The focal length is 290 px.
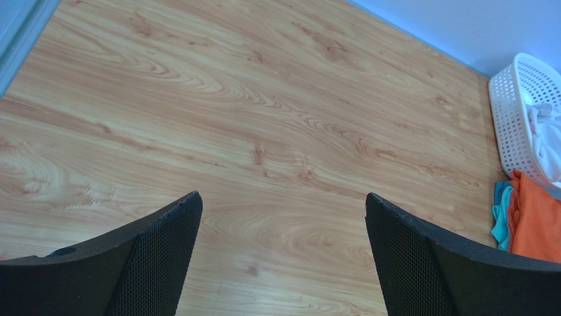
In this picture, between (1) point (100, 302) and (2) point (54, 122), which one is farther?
(2) point (54, 122)

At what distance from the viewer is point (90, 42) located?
1.290 feet

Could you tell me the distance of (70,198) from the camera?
33.5 cm

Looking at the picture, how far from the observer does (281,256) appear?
418 mm

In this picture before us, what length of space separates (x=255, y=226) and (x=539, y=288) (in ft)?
1.259

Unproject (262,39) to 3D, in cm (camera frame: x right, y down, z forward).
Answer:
(-3.9, -22.0, 51.4)

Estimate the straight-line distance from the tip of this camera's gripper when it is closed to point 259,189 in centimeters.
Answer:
28.6

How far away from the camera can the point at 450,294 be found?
7.2 centimetres

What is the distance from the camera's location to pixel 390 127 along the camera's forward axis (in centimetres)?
58.1

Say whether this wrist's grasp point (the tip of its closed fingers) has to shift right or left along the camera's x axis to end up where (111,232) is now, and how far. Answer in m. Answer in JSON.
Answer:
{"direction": "left", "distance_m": 0.054}

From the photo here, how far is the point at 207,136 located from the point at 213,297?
221 millimetres

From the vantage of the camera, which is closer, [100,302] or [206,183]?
[100,302]

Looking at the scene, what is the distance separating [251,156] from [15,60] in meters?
0.321

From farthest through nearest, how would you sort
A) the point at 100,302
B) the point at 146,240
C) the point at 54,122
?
the point at 54,122, the point at 146,240, the point at 100,302

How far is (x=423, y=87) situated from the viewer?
2.176 feet

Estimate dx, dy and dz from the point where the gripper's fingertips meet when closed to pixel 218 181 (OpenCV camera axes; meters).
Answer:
(-0.094, 0.011, 0.262)

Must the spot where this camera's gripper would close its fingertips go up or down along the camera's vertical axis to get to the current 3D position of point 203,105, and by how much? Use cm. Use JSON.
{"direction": "up", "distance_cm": 10.3}

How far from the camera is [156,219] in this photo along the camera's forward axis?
4.01 inches

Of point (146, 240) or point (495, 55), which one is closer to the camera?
point (146, 240)

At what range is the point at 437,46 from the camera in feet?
2.396

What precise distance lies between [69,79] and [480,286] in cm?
46.8

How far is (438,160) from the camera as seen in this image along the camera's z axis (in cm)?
61.2

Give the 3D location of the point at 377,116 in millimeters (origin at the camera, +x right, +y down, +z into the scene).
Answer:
(189, -91, 576)

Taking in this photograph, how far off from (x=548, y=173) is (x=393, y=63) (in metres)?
0.410

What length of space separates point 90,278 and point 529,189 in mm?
784

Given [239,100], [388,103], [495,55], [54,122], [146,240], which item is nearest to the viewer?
[146,240]

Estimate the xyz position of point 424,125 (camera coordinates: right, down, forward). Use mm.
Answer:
(311, -78, 626)
